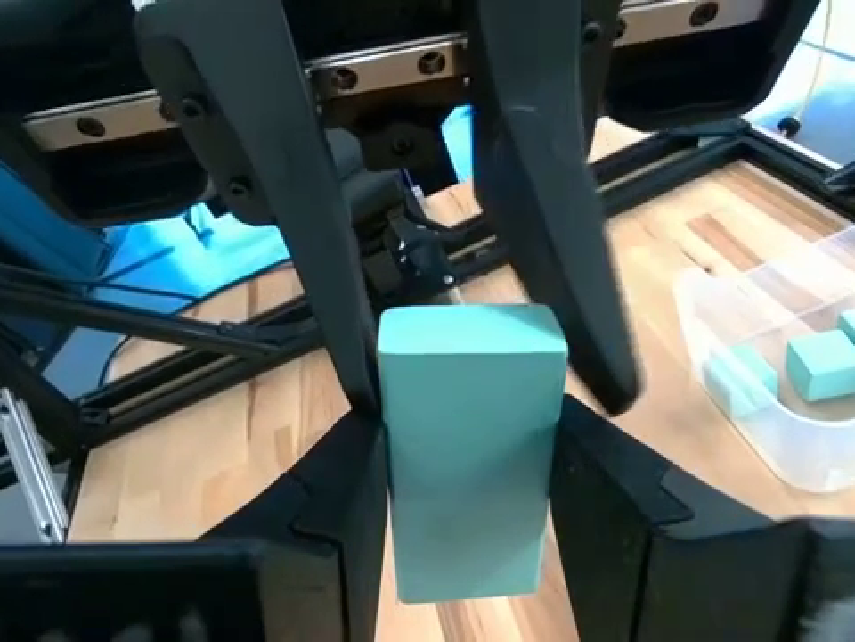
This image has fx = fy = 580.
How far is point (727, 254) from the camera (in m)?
0.476
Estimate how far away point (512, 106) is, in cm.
9.5
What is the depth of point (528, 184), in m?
0.098
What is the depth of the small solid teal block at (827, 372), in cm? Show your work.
Real size ≈ 4.0 cm
Opposite edges: (820, 334), (832, 399)
Size in pixels = √((832 - 820)² + (399 - 334)²) = 66 px
Depth = focal length × real size / size in pixels = 580 × 4.0 / 66 = 35.2 cm
